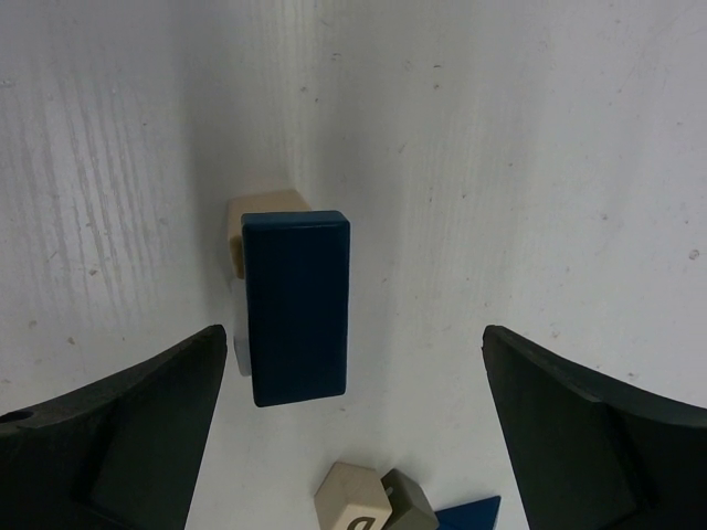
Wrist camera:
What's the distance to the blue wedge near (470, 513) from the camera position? I'd estimate 28.7 cm.
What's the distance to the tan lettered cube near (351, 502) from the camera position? I'd estimate 22.4 cm.
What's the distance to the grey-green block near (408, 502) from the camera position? I'd estimate 24.2 cm.
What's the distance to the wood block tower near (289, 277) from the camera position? I'd estimate 12.2 cm.
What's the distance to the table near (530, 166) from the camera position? I'd estimate 21.1 cm.
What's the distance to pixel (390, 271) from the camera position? I'd estimate 21.1 cm.
